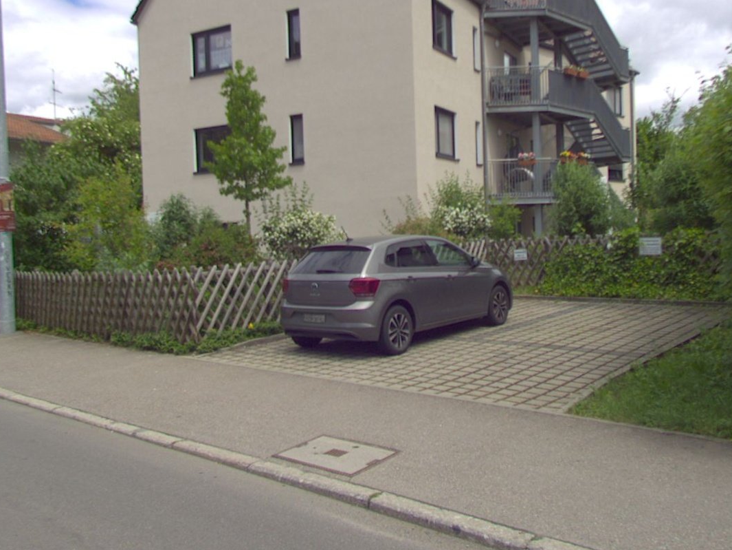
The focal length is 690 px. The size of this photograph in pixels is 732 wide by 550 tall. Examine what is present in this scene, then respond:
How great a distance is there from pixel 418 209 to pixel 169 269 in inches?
312

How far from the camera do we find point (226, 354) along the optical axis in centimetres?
921

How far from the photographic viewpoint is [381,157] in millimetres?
17132

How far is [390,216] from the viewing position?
17132 millimetres

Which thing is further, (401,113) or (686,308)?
(401,113)

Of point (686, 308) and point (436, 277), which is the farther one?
point (686, 308)

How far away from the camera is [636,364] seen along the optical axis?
6753 millimetres

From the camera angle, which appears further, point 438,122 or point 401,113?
point 438,122

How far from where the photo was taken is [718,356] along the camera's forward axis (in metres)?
6.96

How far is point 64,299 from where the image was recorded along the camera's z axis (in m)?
11.2

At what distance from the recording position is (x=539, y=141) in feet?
83.3

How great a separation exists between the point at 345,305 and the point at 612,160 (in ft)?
63.5

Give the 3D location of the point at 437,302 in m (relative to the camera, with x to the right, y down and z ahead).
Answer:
(0.95, 0.36, 9.19)

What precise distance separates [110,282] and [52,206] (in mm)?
3779

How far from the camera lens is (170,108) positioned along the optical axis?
2051 centimetres

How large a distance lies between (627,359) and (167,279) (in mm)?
5959

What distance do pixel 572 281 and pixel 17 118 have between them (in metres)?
43.4

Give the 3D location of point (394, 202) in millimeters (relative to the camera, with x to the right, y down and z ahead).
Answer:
(710, -1774, 17014)

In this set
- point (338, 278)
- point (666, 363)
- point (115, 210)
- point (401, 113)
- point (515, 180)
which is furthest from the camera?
point (515, 180)

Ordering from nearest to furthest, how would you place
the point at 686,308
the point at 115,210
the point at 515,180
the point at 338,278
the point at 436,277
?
the point at 338,278 → the point at 436,277 → the point at 686,308 → the point at 115,210 → the point at 515,180

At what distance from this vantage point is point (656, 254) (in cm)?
1218

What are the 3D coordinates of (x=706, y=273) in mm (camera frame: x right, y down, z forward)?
(5741, -32, 11666)

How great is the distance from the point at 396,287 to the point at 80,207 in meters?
7.81
